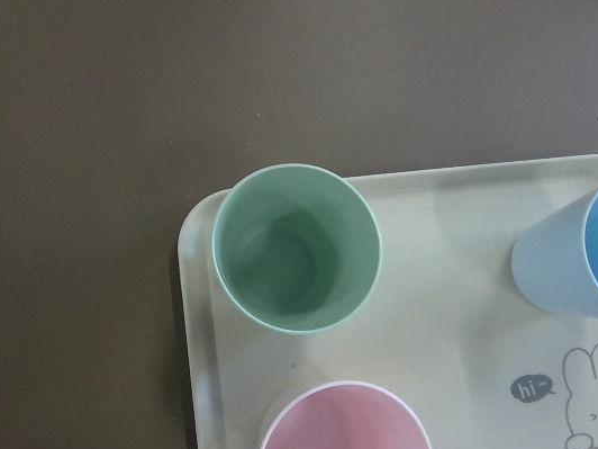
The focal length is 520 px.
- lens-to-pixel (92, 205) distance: 304 mm.
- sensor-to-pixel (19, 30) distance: 317 mm.
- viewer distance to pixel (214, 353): 296 mm.
